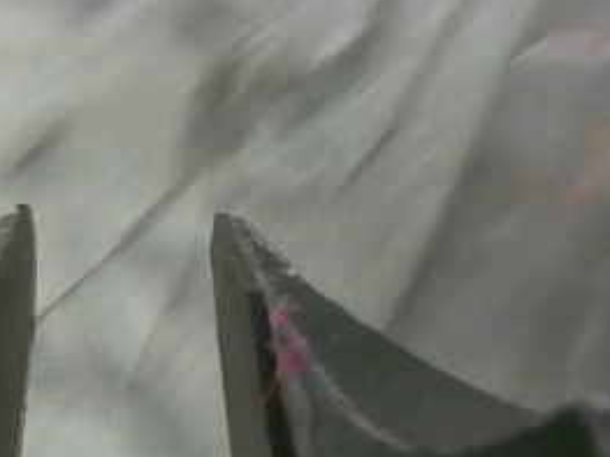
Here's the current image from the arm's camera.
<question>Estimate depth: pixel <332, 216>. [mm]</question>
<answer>227 mm</answer>
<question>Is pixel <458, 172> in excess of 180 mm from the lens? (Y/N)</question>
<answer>Y</answer>
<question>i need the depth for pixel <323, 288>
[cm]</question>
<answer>22.9 cm</answer>
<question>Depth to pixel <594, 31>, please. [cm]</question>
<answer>23.5 cm</answer>
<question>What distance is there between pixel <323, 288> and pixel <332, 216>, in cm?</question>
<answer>1.8 cm</answer>
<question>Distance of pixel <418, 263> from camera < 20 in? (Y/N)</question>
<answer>Y</answer>
